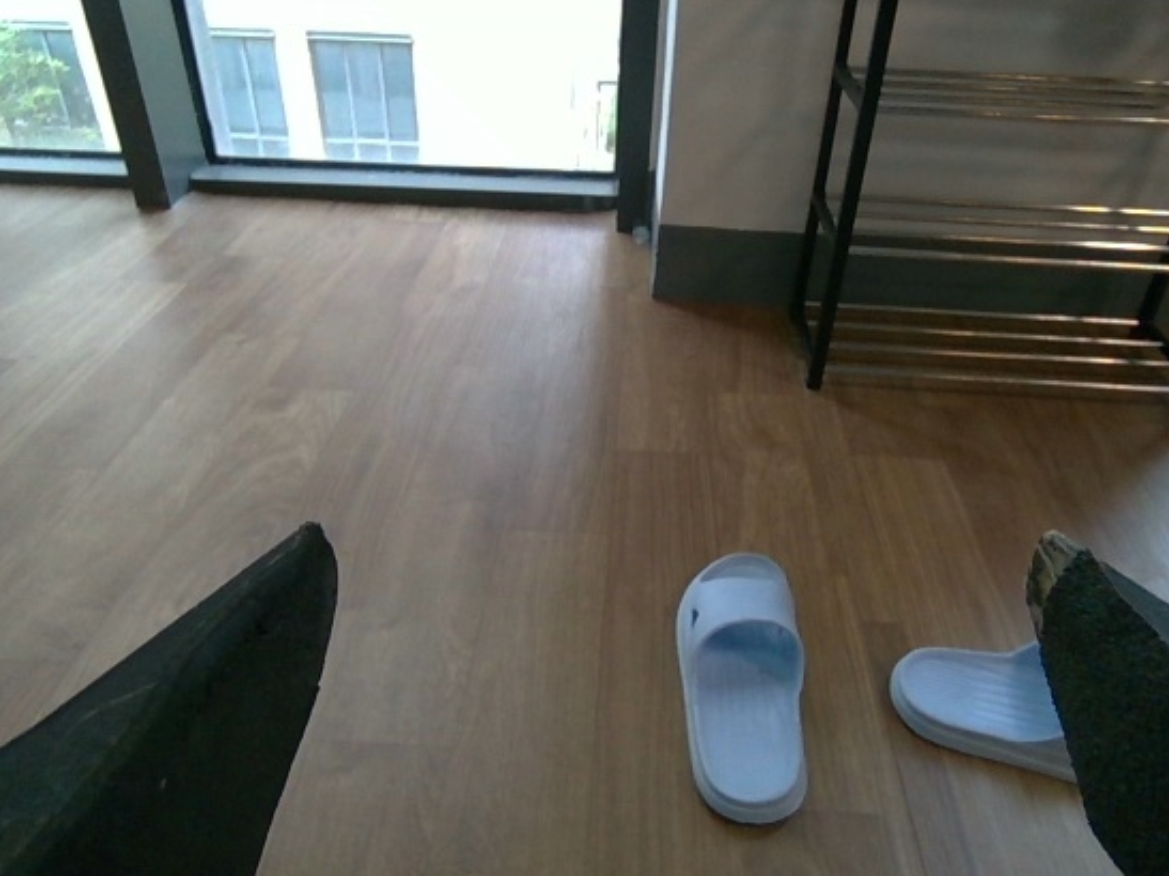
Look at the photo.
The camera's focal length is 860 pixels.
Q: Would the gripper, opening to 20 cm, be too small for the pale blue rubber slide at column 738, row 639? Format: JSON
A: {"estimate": false}
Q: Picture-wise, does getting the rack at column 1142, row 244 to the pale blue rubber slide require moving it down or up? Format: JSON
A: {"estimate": "down"}
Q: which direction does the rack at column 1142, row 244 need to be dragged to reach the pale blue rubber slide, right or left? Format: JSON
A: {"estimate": "left"}
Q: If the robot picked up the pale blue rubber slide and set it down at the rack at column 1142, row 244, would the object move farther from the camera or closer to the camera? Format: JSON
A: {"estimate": "farther"}
